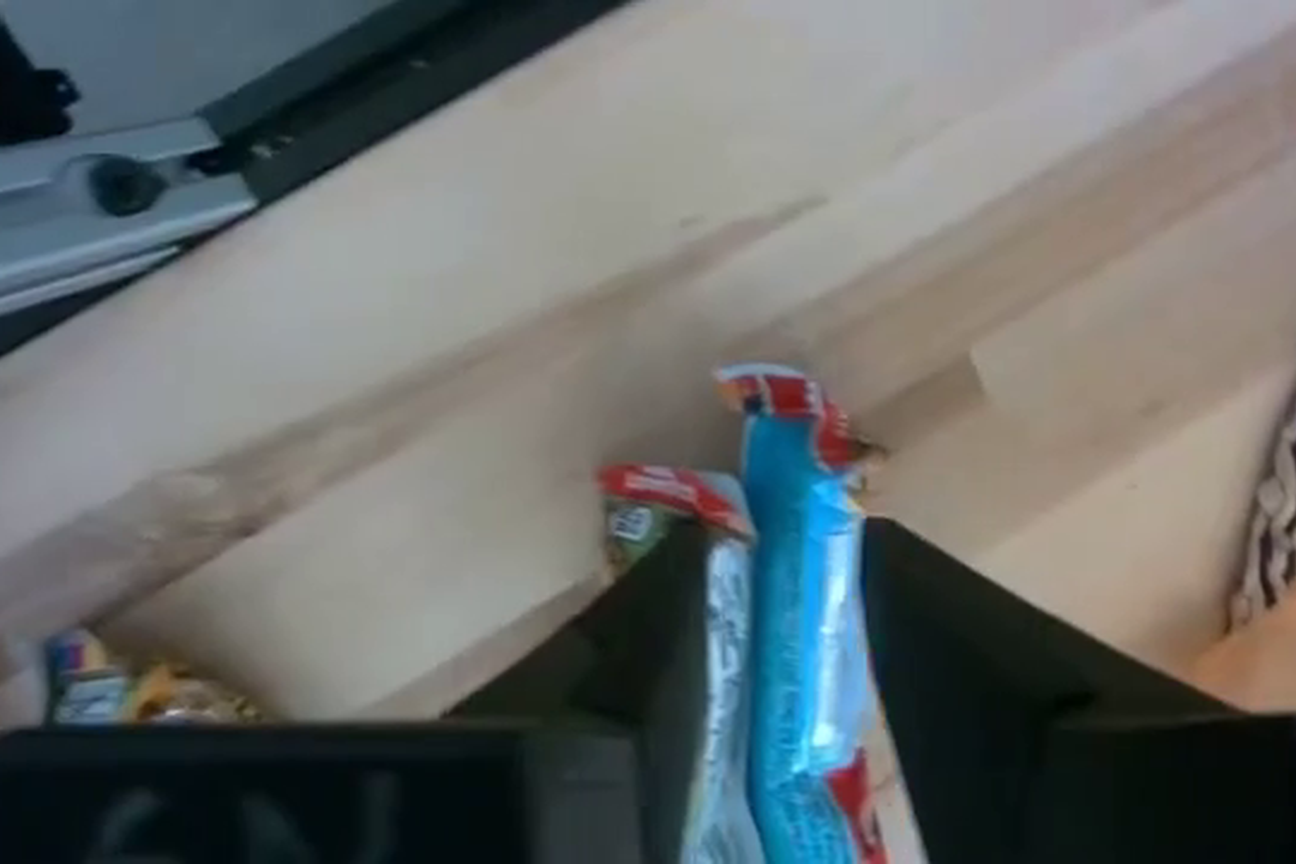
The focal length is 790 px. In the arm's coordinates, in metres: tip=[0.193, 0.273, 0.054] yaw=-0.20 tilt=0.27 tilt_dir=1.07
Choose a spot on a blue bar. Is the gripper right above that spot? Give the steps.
Blue bar: pixel (798, 565)
Going straight down, the gripper lands at: (766, 505)
Offset right in the image ~ 0.006 m
Offset up in the image ~ -0.011 m
Image right, in the arm's axes = (cos(yaw), sin(yaw)) = (cos(-0.20), sin(-0.20)) = (0.980, -0.199)
Image up, in the arm's axes = (-sin(yaw), cos(yaw)) = (0.199, 0.980)
Move = offset right * image right + offset up * image up = 0.006 * (0.980, -0.199) + (-0.011) * (0.199, 0.980) = (0.004, -0.012) m
New position = tip + move = (0.193, 0.273) + (0.004, -0.012) = (0.197, 0.261) m
Length of the move = sqrt(0.004**2 + (-0.012)**2) = 0.013 m
Lined up (within 0.02 m)? 0.013 < 0.02, so yes
